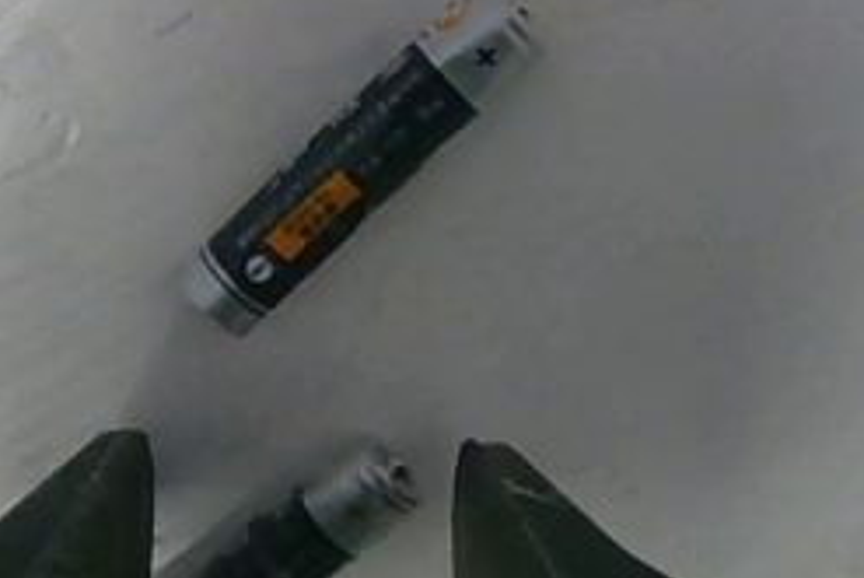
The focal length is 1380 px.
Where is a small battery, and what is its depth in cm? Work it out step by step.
Pixel: (438, 85)
Endpoints: (201, 311), (523, 4)
Apparent span = sqrt((523 - 201)^2 + (311 - 4)^2) = 445 px
True span: about 4.3 cm
Distance = focal length * true span / apparent span = 1380 * 4.3 / 445 = 13.3 cm
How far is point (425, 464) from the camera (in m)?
0.153
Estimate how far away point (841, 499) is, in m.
0.158
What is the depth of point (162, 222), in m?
0.143
